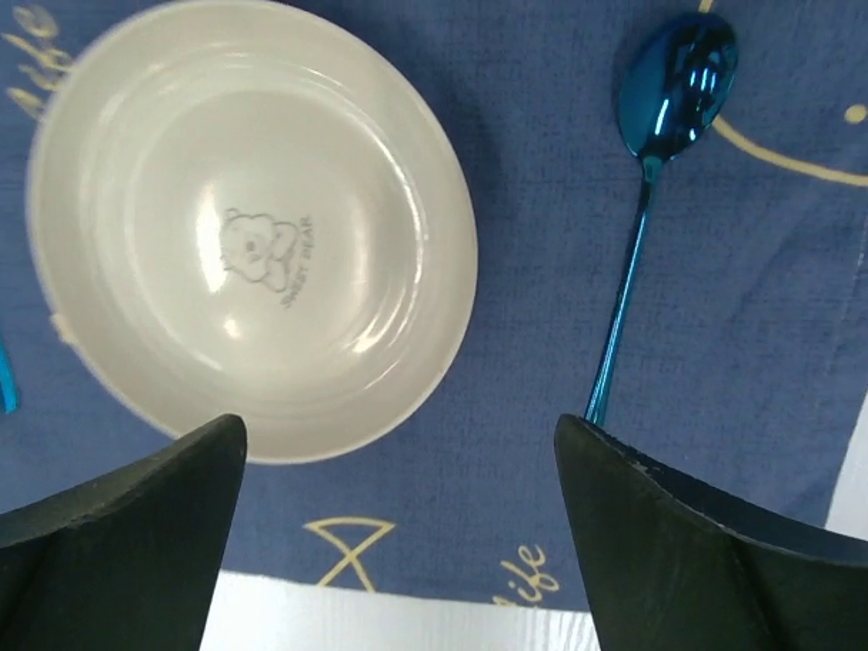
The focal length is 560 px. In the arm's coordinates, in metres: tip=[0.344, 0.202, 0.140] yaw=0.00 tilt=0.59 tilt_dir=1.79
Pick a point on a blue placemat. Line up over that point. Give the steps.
Blue placemat: pixel (744, 374)
Spot straight below the gripper: (435, 324)
Error right in the image ≈ 0.140 m
Error up in the image ≈ -0.020 m
Image right, in the arm's axes = (cos(yaw), sin(yaw)) = (cos(0.00), sin(0.00)) = (1.000, 0.000)
Image up, in the arm's axes = (-sin(yaw), cos(yaw)) = (0.000, 1.000)
Move = error right · image right + error up · image up = 0.140 · (1.000, 0.000) + (-0.020) · (0.000, 1.000) = (0.140, -0.020) m
New position = tip + move = (0.344, 0.202) + (0.140, -0.020) = (0.484, 0.182) m
Distance to move = √(0.140² + (-0.020)²) = 0.141 m
Already lined up (within 0.02 m)? 0.141 ≥ 0.02, so no
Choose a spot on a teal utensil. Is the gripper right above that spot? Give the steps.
Teal utensil: pixel (674, 92)
Spot straight below the gripper: (435, 324)
Error right in the image ≈ 0.086 m
Error up in the image ≈ 0.094 m
Image right, in the arm's axes = (cos(yaw), sin(yaw)) = (cos(0.00), sin(0.00)) = (1.000, 0.000)
Image up, in the arm's axes = (-sin(yaw), cos(yaw)) = (0.000, 1.000)
Move = error right · image right + error up · image up = 0.086 · (1.000, 0.000) + 0.094 · (0.000, 1.000) = (0.086, 0.094) m
New position = tip + move = (0.344, 0.202) + (0.086, 0.094) = (0.430, 0.296) m
Distance to move = √(0.086² + 0.094²) = 0.127 m
Lined up (within 0.02 m)? 0.127 ≥ 0.02, so no
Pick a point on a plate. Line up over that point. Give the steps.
Plate: pixel (249, 210)
Spot straight below the gripper: (435, 324)
Error right in the image ≈ -0.086 m
Error up in the image ≈ 0.047 m
Image right, in the arm's axes = (cos(yaw), sin(yaw)) = (cos(0.00), sin(0.00)) = (1.000, 0.000)
Image up, in the arm's axes = (-sin(yaw), cos(yaw)) = (0.000, 1.000)
Move = error right · image right + error up · image up = -0.086 · (1.000, 0.000) + 0.047 · (0.000, 1.000) = (-0.086, 0.047) m
New position = tip + move = (0.344, 0.202) + (-0.086, 0.047) = (0.258, 0.249) m
Distance to move = √((-0.086)² + 0.047²) = 0.098 m
Already lined up (within 0.02 m)? 0.098 ≥ 0.02, so no
